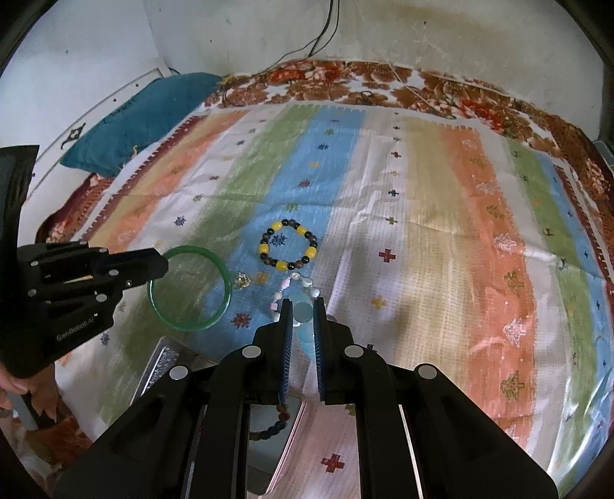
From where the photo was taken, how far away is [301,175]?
0.386 metres

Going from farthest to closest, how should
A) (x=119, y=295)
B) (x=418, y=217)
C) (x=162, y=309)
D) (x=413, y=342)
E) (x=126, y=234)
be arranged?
(x=126, y=234) > (x=418, y=217) > (x=162, y=309) > (x=413, y=342) > (x=119, y=295)

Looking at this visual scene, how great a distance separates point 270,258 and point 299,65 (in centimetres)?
83.3

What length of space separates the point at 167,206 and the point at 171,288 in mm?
194

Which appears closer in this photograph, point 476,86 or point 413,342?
point 413,342

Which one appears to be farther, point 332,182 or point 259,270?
point 332,182

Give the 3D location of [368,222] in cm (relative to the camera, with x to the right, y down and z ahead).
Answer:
(8.1, -3.8, 30.4)

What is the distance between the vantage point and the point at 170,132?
637mm

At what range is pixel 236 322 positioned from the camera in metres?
0.251

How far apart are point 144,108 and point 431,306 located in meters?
0.974

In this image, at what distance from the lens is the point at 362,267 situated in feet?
0.879

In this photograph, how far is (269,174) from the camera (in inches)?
15.78

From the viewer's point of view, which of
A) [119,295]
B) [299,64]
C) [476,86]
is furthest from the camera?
[299,64]

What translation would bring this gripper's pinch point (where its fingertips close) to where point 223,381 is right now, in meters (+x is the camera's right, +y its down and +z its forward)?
(-0.027, 0.004, -0.067)

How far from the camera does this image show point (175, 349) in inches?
7.29

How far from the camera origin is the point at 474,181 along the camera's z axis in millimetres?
343

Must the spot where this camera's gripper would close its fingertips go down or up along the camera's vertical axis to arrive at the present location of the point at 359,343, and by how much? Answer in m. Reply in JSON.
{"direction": "down", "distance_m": 0.055}

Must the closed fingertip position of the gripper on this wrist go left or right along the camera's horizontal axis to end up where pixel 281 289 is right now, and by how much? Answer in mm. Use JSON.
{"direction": "left", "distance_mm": 30}

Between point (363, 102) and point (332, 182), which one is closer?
point (332, 182)

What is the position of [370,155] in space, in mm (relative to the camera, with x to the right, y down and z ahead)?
(118, -176, 398)

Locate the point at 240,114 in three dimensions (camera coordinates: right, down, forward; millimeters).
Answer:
(-199, -409, 603)

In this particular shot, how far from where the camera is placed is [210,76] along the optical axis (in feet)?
2.397

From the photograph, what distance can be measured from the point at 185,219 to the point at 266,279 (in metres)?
0.197

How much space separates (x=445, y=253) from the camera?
0.855 ft

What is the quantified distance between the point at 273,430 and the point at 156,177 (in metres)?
0.571

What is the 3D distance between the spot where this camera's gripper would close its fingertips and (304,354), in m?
0.115

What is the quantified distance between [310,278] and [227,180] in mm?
263
